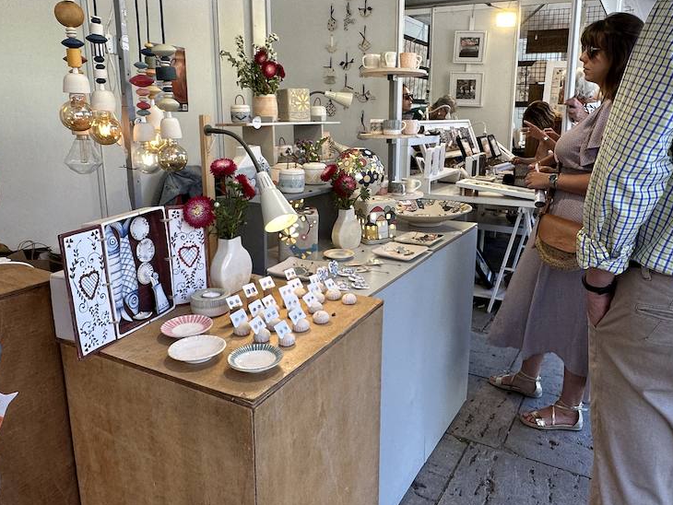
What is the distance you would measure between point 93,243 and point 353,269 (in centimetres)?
84

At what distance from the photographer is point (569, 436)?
2232 mm

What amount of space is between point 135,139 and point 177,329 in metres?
0.49

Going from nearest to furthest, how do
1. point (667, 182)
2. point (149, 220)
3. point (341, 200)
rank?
point (667, 182), point (149, 220), point (341, 200)

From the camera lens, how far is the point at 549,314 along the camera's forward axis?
2.06 metres

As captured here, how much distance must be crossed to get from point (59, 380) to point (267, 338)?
44 cm

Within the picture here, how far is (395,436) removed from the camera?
179 cm

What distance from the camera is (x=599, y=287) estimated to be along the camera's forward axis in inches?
41.0

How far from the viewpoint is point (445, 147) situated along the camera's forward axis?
3781mm

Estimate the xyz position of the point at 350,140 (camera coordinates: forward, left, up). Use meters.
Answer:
(3.74, -0.12, 0.83)

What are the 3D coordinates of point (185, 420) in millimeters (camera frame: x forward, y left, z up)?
(1013, 275, -308)

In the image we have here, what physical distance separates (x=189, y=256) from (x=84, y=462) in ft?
1.60

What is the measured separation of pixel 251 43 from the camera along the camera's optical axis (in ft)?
13.8

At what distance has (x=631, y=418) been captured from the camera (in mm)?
1010

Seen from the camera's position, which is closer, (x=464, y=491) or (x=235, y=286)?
(x=235, y=286)

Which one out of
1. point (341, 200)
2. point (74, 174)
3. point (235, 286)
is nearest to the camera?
point (235, 286)

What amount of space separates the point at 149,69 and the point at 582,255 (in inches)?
45.3

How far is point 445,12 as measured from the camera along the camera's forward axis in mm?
6339

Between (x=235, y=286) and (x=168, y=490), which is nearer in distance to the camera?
(x=168, y=490)

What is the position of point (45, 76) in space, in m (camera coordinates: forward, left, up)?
(2.85, 1.55, 0.96)

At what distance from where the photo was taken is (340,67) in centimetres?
368

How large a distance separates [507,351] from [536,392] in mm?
451

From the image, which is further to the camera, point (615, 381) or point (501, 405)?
point (501, 405)
